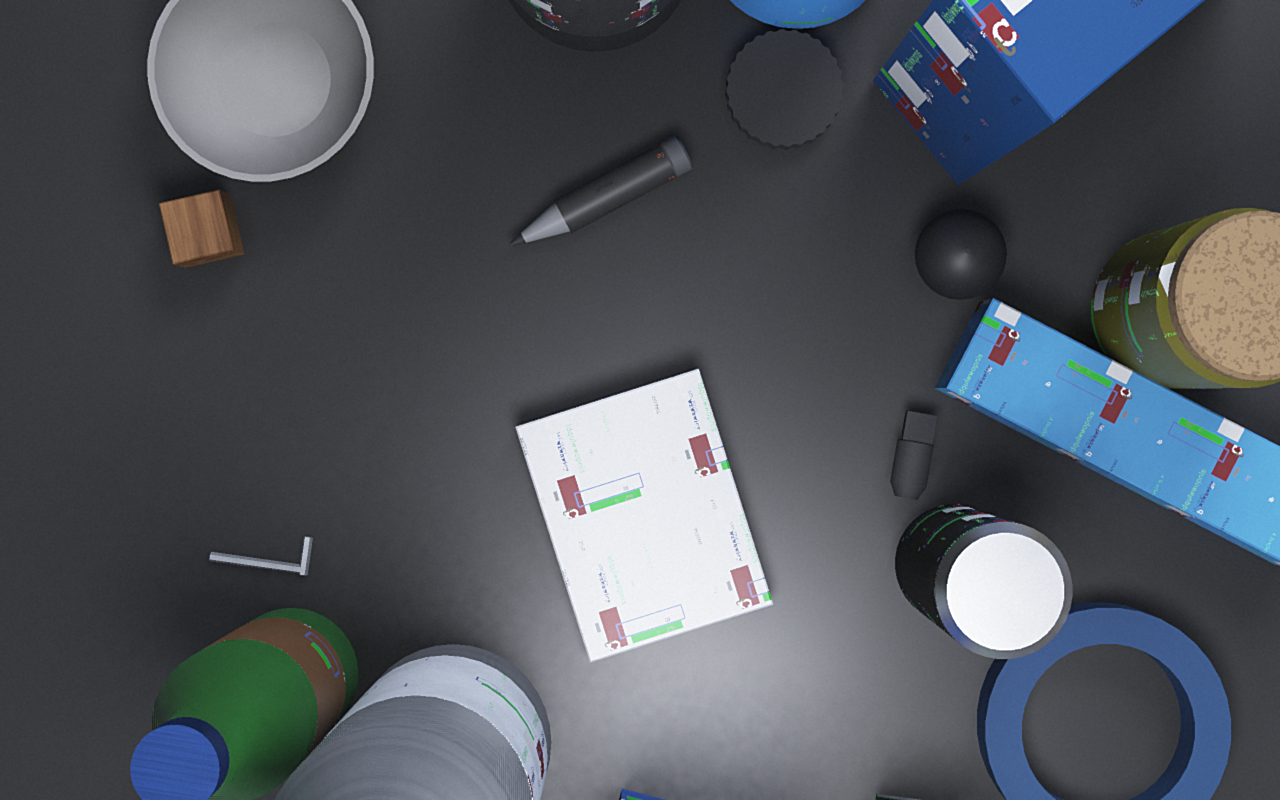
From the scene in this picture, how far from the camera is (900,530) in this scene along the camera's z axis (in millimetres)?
922

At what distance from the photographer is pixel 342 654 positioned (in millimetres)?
894

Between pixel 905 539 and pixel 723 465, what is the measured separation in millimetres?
86

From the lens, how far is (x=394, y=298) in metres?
0.922

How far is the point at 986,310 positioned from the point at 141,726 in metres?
0.418

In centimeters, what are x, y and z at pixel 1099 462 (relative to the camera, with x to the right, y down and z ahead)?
(19.7, 2.7, 88.4)

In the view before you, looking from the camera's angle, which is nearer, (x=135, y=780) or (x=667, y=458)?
(x=135, y=780)

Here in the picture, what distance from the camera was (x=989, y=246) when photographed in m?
0.884

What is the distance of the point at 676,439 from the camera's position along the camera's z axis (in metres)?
0.900

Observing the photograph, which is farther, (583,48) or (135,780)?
(583,48)

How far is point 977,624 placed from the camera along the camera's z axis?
0.788 meters

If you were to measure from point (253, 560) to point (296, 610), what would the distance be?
0.098ft

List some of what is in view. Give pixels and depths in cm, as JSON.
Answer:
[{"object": "jar", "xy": [1196, 302], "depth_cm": 78.0}, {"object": "plug", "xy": [913, 455], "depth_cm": 90.7}]

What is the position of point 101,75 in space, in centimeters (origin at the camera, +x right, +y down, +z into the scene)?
(-24.1, -14.5, 92.2)

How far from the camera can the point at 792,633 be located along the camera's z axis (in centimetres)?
92.3

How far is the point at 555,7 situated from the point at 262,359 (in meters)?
0.217

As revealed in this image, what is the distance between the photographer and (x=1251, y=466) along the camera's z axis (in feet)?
2.899
